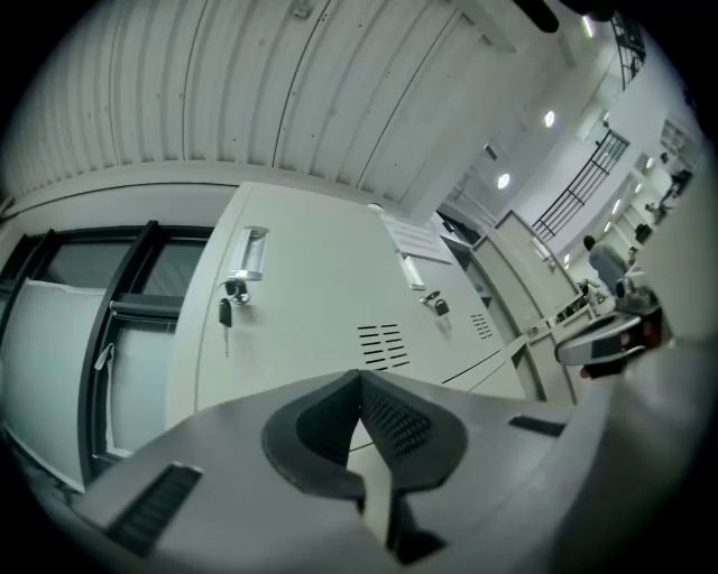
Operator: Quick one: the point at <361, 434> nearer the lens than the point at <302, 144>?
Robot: yes
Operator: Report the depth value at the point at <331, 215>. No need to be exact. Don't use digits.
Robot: fourteen inches
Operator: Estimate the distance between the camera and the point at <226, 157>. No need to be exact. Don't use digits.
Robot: thirty-five inches
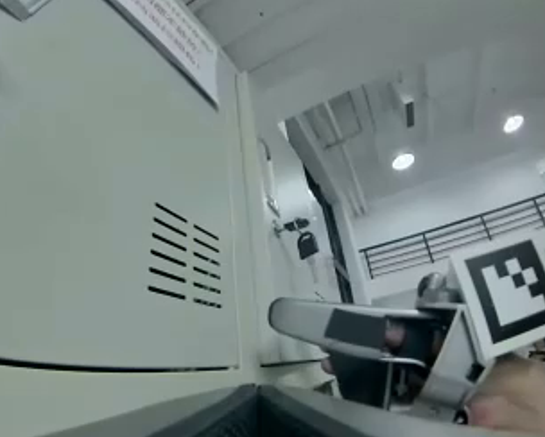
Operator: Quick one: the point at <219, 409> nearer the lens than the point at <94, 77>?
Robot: yes
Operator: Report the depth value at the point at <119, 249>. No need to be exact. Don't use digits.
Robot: five inches
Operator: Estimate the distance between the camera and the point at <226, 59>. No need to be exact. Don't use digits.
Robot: sixteen inches
